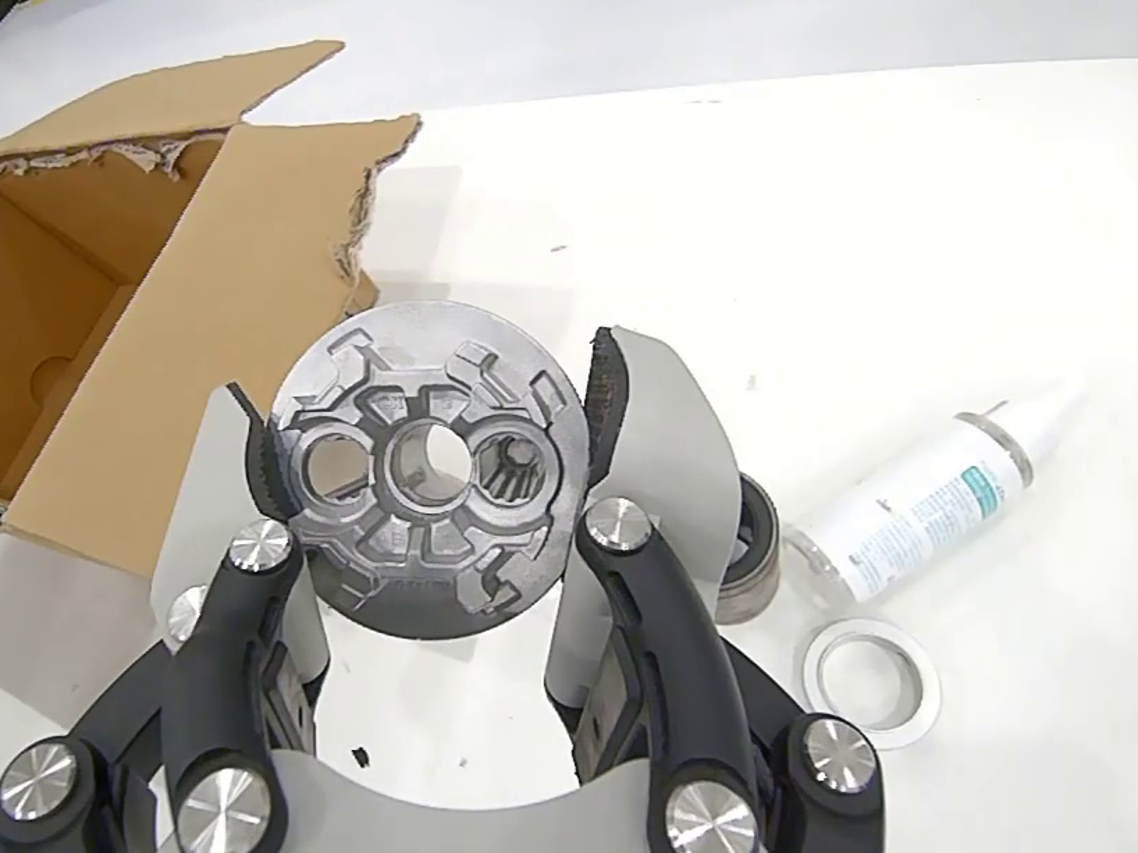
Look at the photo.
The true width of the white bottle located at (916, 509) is 4.0 centimetres.
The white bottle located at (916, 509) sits 26.1 centimetres from the camera.
